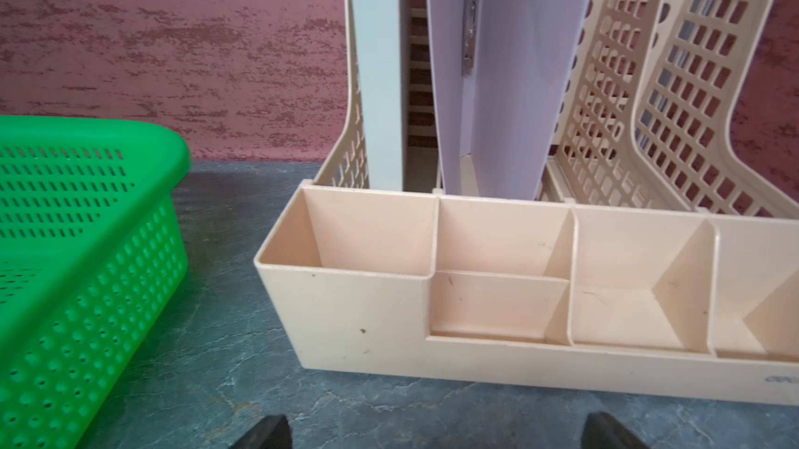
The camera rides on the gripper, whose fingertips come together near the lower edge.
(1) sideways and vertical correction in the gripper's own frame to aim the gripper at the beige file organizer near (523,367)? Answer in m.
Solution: right 0.053 m, then down 0.051 m
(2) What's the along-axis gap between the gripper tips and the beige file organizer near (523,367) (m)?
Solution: around 0.077 m
